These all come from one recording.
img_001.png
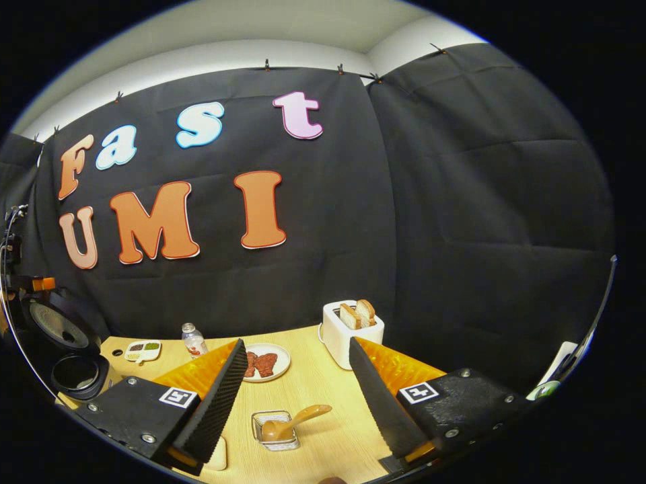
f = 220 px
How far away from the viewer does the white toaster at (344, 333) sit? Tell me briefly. The depth is 18.7 inches.
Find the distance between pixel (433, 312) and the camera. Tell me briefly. About 29.1 inches from the camera.
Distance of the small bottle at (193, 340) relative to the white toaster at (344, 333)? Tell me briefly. I'd say 16.7 inches.
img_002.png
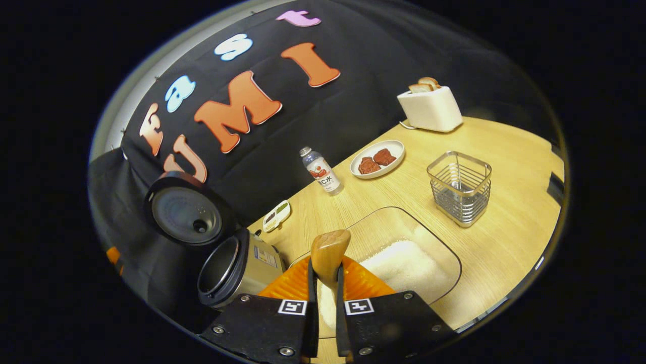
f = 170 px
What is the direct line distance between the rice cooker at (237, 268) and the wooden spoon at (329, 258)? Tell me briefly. Estimated: 8.2 inches.
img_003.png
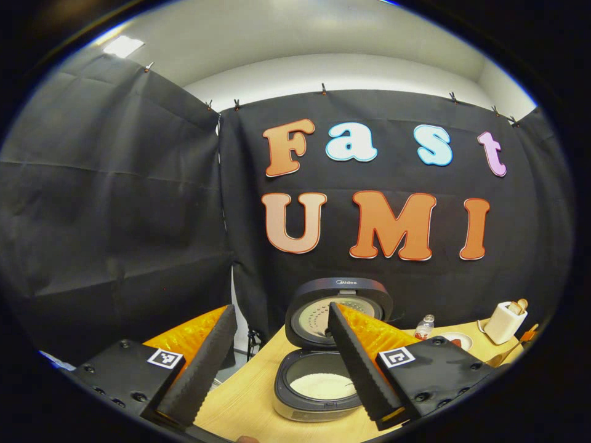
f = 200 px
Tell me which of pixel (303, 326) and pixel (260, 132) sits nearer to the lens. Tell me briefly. Pixel (303, 326) is in front.
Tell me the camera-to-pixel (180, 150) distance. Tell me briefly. Looks like 30.6 inches.
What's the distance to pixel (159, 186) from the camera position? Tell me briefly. Close to 26.1 inches.
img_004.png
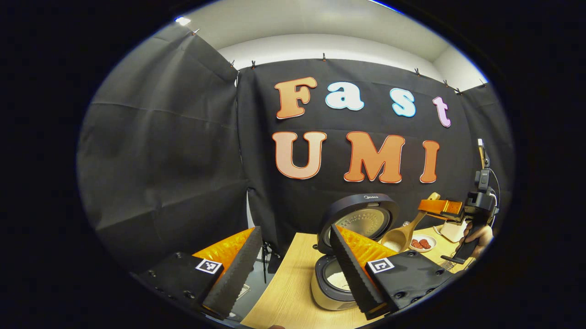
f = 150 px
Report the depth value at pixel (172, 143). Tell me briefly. It's roughly 17.6 inches from the lens.
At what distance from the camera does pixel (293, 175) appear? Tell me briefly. I'd estimate 35.5 inches.
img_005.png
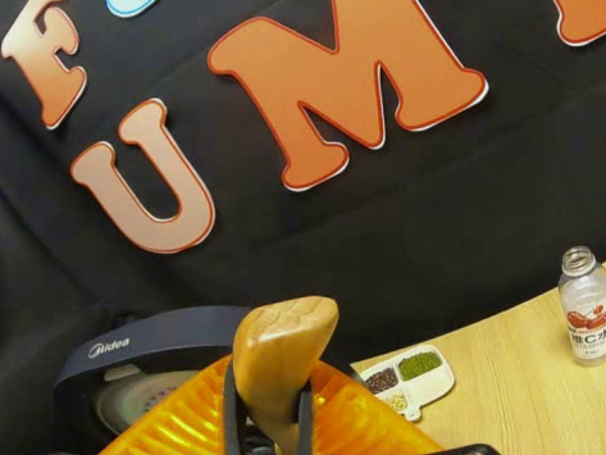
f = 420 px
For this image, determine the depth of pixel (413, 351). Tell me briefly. That's 27.7 inches.
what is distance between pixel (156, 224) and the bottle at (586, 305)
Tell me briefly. Approximately 30.4 inches.
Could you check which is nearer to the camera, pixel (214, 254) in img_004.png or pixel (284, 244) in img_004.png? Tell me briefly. Pixel (214, 254) in img_004.png is nearer.
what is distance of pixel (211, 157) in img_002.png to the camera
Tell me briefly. Its depth is about 25.9 inches.
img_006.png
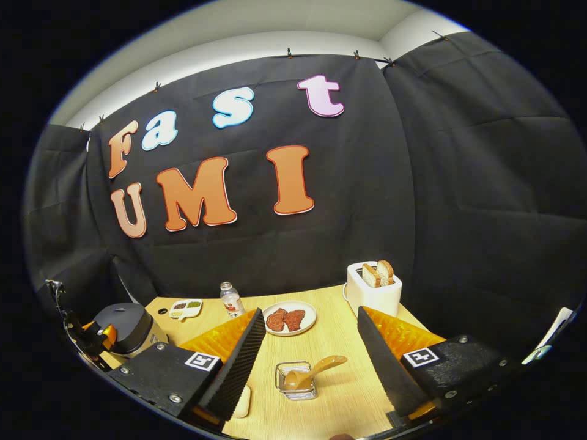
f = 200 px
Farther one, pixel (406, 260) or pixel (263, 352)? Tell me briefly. It would be pixel (406, 260).
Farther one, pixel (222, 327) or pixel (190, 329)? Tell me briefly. My answer is pixel (190, 329).
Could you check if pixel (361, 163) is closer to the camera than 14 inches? Nope
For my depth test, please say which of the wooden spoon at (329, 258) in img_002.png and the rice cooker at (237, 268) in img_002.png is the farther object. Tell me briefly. The rice cooker lies farther out.
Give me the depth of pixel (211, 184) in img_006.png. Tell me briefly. 30.1 inches.
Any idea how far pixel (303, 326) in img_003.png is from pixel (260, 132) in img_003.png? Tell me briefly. It's about 41.1 inches.
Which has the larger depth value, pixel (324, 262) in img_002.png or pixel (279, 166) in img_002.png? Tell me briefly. Pixel (279, 166) in img_002.png is farther.
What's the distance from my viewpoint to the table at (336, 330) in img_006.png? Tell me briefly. 19.4 inches.
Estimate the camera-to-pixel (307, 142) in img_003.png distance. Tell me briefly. I'd estimate 35.4 inches.
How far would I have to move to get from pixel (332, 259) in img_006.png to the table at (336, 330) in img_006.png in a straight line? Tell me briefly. Roughly 15.4 inches in a straight line.
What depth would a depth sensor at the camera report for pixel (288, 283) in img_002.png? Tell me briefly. It's roughly 3.5 inches from the lens.
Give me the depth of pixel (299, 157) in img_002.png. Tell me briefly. It's 29.3 inches away.
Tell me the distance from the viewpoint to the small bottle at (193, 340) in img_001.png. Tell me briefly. Close to 18.5 inches.
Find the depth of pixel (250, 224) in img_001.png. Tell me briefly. It's roughly 29.2 inches from the lens.
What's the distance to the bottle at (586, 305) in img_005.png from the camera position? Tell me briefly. 15.5 inches from the camera.
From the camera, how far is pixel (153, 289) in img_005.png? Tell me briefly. It's about 36.9 inches away.
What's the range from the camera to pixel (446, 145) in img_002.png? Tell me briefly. Estimated at 14.7 inches.
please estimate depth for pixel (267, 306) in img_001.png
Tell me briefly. Estimated at 31.4 inches.
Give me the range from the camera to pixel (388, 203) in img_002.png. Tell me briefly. Its depth is about 14.7 inches.
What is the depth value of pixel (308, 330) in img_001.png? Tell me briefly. It's about 29.7 inches away.
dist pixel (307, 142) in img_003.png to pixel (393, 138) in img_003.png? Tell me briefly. Approximately 16.7 inches.
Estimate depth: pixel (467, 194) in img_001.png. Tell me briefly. The camera is 23.7 inches from pixel (467, 194) in img_001.png.
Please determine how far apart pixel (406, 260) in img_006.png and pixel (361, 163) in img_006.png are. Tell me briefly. I'd say 22.8 inches.
